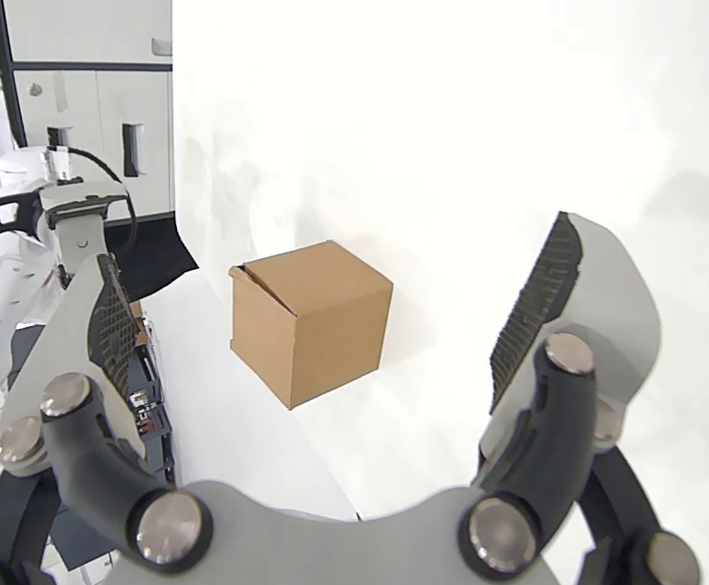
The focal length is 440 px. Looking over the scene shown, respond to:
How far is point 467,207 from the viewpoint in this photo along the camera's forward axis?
0.796 feet

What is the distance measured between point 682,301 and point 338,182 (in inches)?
9.30

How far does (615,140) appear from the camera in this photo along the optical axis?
6.73 inches

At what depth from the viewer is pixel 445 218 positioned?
25.8 cm

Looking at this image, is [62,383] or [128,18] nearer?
[62,383]

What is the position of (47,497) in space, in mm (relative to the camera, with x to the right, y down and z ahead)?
(-55, 37, 80)

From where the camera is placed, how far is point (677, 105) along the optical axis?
0.150m

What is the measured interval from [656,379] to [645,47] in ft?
0.444

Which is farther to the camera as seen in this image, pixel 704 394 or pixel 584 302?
pixel 704 394

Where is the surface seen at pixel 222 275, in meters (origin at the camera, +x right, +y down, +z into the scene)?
(-0.182, -0.024, 0.587)

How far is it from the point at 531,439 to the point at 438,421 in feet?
0.839

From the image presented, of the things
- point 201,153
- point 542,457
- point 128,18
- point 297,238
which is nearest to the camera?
point 542,457

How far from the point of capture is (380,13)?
0.250 meters

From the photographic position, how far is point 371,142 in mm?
290

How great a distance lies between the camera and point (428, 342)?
0.300 m

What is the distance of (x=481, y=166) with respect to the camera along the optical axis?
0.744ft

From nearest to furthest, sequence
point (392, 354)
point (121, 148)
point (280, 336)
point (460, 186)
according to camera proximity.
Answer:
1. point (460, 186)
2. point (280, 336)
3. point (392, 354)
4. point (121, 148)

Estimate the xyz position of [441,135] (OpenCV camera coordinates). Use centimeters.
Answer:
(4.8, -9.0, 24.2)

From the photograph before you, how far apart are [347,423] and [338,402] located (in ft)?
0.063

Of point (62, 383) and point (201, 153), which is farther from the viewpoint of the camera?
point (201, 153)

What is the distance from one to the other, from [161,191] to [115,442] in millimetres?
1036

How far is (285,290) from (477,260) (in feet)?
0.410

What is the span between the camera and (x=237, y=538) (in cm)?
6.1
